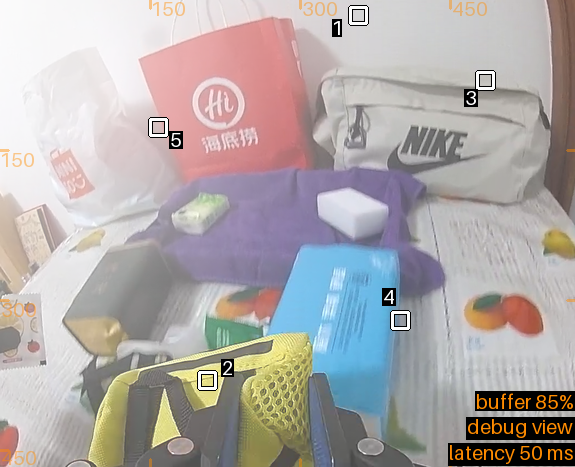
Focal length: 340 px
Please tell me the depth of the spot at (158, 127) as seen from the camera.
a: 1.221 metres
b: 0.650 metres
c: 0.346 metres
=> b: 0.650 metres
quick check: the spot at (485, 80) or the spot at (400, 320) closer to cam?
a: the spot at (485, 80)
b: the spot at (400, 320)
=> b: the spot at (400, 320)
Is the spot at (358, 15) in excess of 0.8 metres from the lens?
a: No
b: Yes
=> a: No
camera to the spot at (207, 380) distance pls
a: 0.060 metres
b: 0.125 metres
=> b: 0.125 metres
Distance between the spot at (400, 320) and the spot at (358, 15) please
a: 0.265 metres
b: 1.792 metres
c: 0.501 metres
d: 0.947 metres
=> c: 0.501 metres
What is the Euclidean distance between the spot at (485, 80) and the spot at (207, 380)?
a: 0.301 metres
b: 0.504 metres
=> b: 0.504 metres
